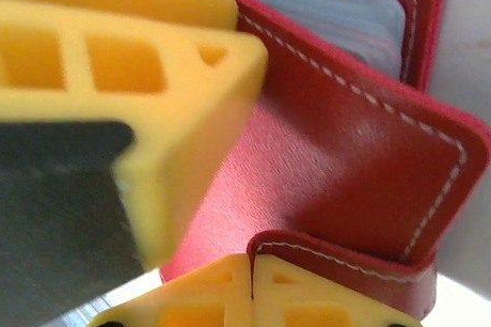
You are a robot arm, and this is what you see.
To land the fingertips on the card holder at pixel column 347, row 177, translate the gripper 1.7 cm to the right, 2.9 cm up and 0.5 cm back.
